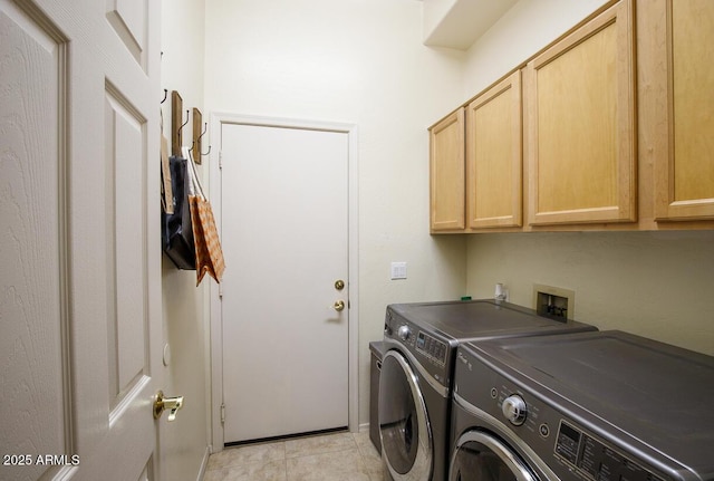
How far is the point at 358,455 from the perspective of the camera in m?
1.93

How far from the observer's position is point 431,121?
7.49 feet

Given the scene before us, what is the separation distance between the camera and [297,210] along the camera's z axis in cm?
206

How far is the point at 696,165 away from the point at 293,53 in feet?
6.80

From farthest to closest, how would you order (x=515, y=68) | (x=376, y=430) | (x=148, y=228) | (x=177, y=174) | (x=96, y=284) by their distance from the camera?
(x=376, y=430) → (x=515, y=68) → (x=177, y=174) → (x=148, y=228) → (x=96, y=284)

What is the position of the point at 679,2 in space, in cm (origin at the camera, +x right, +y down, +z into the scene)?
(84, -62, 82)

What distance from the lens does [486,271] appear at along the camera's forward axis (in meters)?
2.17

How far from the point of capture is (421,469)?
1.23 m

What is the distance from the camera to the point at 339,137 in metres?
2.13

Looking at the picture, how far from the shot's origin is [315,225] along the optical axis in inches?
82.5

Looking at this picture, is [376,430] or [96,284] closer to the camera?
[96,284]

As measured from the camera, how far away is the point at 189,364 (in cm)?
152

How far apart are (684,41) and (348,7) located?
1.93 meters

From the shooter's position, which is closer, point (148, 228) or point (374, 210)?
point (148, 228)

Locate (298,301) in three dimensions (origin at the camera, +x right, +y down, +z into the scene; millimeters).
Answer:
(-388, 406, 2078)

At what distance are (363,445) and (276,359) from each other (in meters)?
0.78

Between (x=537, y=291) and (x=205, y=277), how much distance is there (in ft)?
6.32

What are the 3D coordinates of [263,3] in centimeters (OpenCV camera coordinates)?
(-60, -151, 201)

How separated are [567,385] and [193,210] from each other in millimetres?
1214

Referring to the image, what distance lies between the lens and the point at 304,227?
2076 millimetres

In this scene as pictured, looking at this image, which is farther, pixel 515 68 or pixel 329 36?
pixel 329 36

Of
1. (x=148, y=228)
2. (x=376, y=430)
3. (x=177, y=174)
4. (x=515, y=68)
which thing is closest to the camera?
(x=148, y=228)

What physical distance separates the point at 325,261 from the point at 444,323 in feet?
3.18
